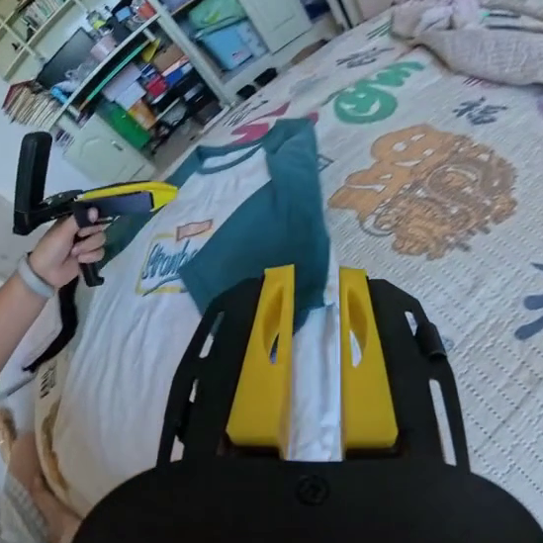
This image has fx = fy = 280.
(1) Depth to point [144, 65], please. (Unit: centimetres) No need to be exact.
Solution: Roughly 162 cm
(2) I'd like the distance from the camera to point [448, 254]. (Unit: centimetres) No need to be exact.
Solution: Roughly 19 cm
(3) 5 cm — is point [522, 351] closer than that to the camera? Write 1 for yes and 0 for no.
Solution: 0
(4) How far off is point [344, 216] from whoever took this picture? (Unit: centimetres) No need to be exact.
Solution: Roughly 27 cm
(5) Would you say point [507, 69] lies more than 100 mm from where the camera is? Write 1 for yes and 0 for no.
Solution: 1
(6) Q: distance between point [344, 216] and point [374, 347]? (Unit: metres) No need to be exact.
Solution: Roughly 0.21 m
